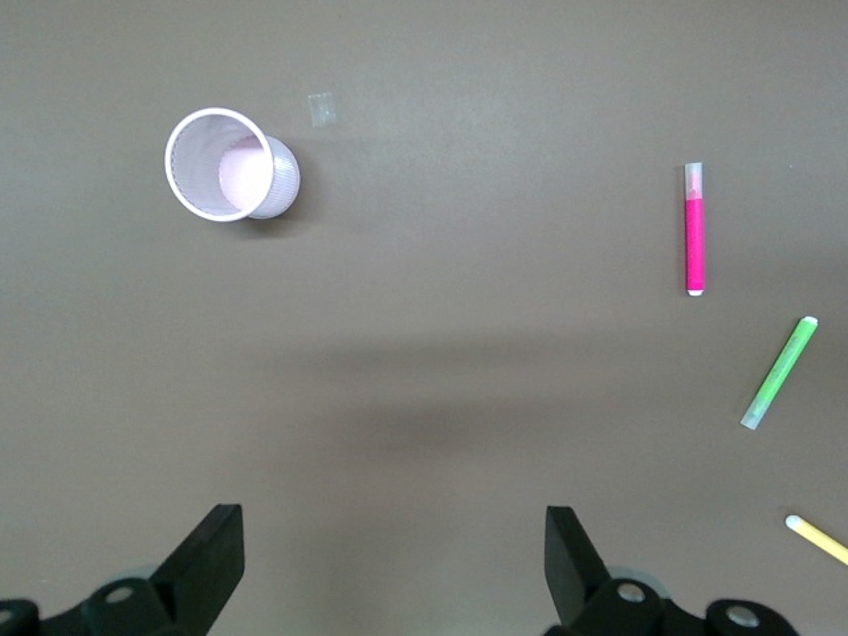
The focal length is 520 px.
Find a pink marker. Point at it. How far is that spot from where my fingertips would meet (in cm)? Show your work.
Where the fingertips would meet: at (395, 517), depth ~ 16.4 cm
Pink marker: at (696, 268), depth ~ 51.7 cm
Ahead = object depth - fingertip depth = 51.7 - 16.4 = 35.3 cm
Right of the fingertips ~ 28.2 cm
Down from the fingertips ~ -11.8 cm
Total distance = sqrt(ahead**2 + right**2 + down**2) = sqrt(35.3**2 + 28.2**2 + (-11.8)**2) = 46.7 cm
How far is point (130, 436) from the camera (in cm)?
57.2
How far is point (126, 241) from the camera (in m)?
0.53
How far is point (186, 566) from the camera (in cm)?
11.6
